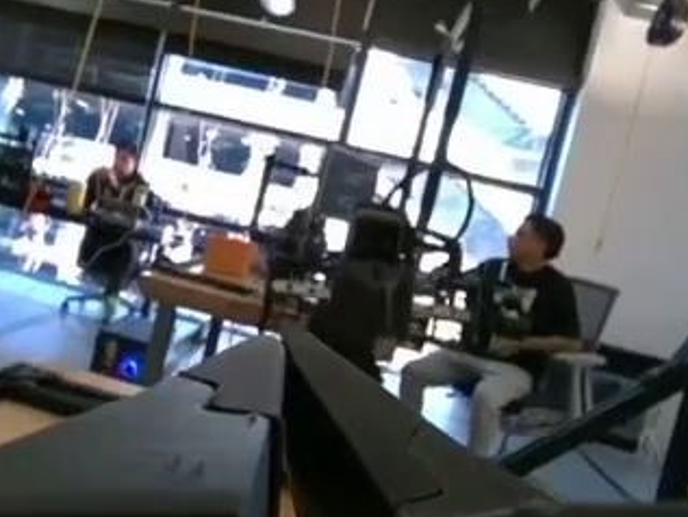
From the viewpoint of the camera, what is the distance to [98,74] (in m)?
4.65

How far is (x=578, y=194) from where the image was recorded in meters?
4.69

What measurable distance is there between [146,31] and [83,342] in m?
2.18

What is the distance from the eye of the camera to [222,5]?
4728 mm

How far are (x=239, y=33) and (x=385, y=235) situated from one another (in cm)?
442.6

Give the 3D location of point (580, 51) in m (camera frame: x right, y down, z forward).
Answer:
(1.504, -1.351, 4.878)

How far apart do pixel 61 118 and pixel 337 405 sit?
5.00 meters

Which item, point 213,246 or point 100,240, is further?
point 100,240

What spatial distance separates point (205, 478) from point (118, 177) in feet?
14.65

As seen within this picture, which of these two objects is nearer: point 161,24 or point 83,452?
point 83,452

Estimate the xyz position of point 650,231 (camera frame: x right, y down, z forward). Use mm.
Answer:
(1812, -169, 4641)

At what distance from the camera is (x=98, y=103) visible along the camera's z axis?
4.63m

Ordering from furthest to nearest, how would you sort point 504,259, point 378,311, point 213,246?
point 504,259
point 213,246
point 378,311

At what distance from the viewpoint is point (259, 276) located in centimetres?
248.3

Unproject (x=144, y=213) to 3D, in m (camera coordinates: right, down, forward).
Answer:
(-1.235, -0.276, 4.219)

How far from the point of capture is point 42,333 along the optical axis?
4.02m

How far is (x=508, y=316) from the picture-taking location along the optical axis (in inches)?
138.80

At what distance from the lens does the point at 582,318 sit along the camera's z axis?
3656mm

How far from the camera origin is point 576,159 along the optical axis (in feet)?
15.43

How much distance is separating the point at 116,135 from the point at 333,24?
65.24 inches

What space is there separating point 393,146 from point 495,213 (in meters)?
0.79

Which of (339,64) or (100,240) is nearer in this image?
(100,240)

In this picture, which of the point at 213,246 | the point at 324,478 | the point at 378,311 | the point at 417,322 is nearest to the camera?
the point at 324,478
